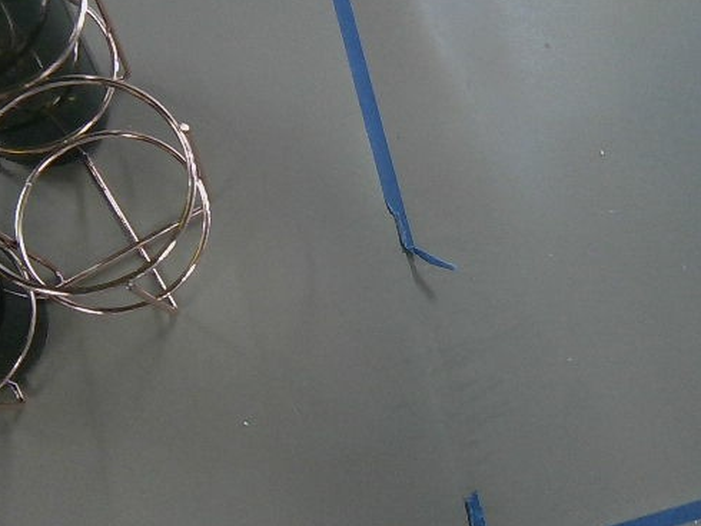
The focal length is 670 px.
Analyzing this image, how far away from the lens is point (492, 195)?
39.4 centimetres

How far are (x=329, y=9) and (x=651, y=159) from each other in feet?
0.713

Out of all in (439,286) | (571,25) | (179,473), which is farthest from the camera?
(571,25)

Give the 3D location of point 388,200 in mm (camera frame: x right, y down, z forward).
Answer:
(22, -36, 385)

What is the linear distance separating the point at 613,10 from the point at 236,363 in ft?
1.063

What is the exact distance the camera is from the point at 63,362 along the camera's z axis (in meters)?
0.344

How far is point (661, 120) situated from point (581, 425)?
7.71 inches

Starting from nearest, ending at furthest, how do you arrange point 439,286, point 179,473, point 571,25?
point 179,473, point 439,286, point 571,25

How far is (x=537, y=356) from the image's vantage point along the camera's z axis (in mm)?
378

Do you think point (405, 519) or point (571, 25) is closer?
point (405, 519)

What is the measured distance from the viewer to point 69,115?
31.9 centimetres

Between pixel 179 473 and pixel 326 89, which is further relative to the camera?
pixel 326 89

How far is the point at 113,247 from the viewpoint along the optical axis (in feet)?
1.179

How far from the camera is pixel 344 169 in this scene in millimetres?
385

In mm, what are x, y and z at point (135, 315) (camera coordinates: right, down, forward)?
(-115, 28, 354)

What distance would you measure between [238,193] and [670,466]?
28.6cm

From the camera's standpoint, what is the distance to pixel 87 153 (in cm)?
36.7

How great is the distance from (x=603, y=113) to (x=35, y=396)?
36.4cm

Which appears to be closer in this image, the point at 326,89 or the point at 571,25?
the point at 326,89

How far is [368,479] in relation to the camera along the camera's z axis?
353mm

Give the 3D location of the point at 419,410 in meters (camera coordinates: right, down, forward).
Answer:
(0.038, 0.081, 0.364)

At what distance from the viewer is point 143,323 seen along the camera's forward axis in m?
0.354

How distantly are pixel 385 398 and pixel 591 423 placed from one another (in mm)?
117
